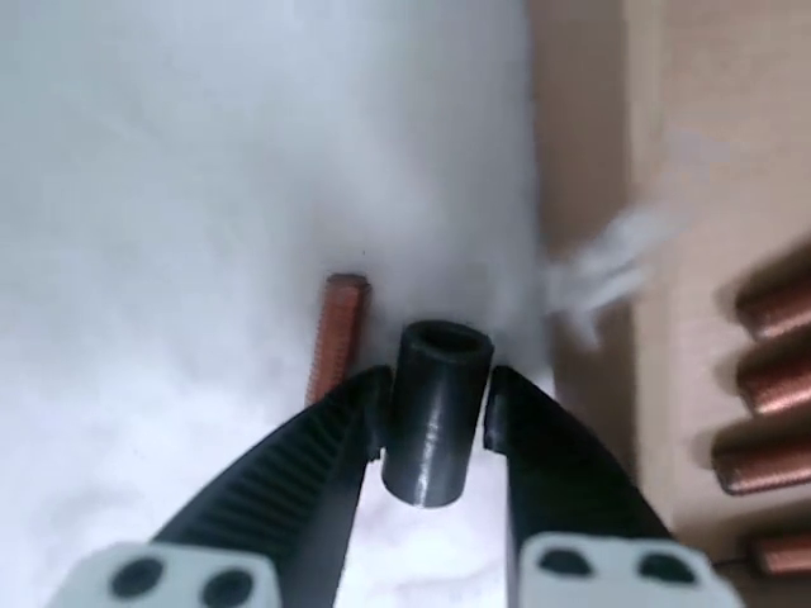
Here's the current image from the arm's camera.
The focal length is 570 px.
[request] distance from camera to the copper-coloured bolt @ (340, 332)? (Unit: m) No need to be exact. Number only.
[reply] 0.11
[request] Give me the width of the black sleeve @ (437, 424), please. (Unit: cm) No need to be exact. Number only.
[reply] 2
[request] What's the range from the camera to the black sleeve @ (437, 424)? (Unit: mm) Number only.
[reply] 115
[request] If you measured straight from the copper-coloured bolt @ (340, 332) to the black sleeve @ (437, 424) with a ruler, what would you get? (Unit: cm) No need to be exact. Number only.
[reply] 3
